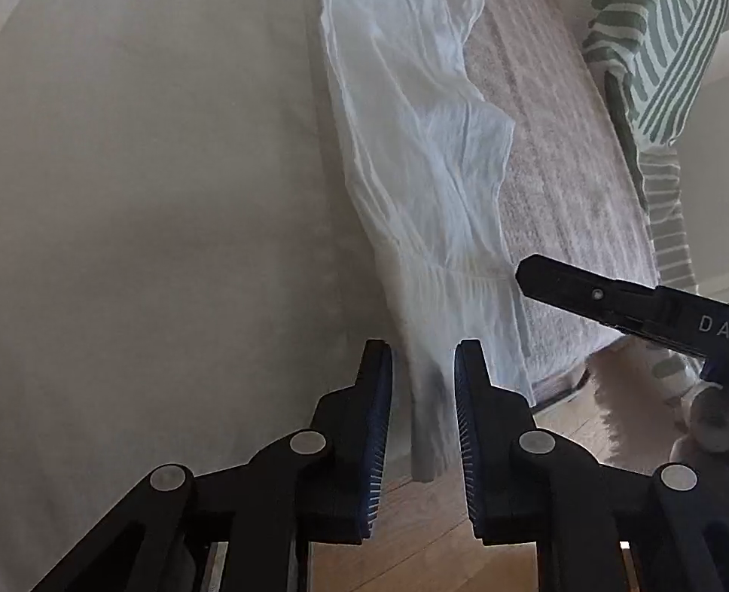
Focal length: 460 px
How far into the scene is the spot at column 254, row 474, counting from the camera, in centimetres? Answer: 7.5 cm
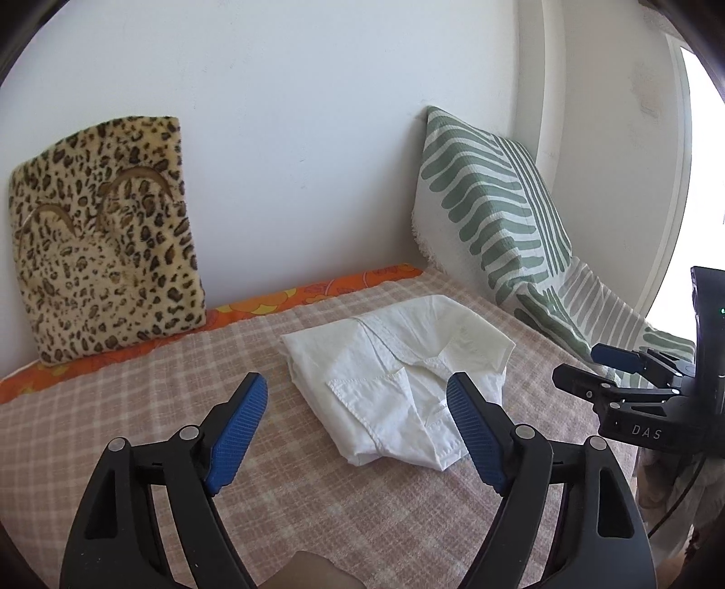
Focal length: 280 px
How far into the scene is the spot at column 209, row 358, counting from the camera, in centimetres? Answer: 34.0 cm
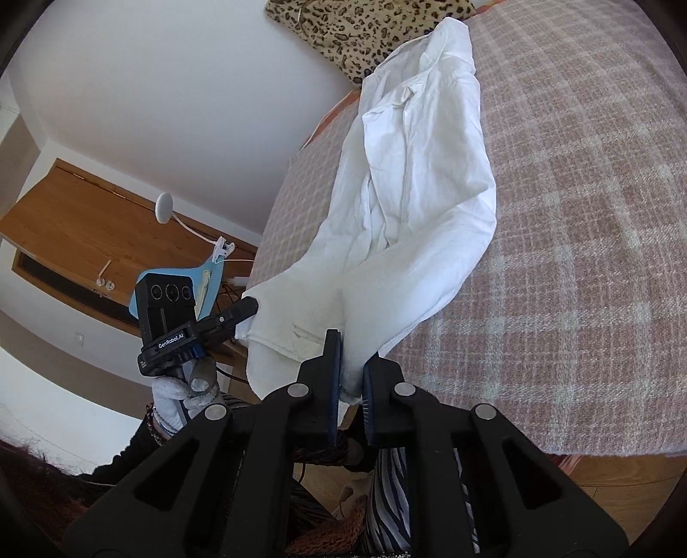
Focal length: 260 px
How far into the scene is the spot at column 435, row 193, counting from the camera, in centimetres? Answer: 19.5 cm
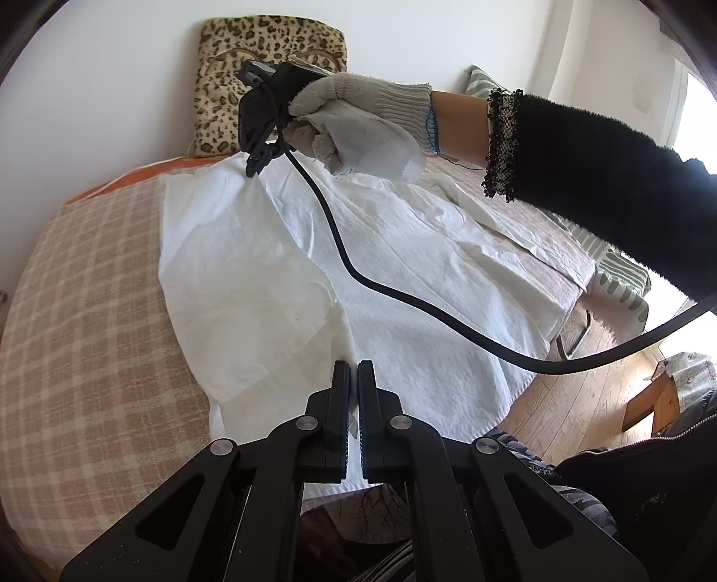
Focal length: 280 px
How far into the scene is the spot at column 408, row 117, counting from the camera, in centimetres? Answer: 17.6 cm
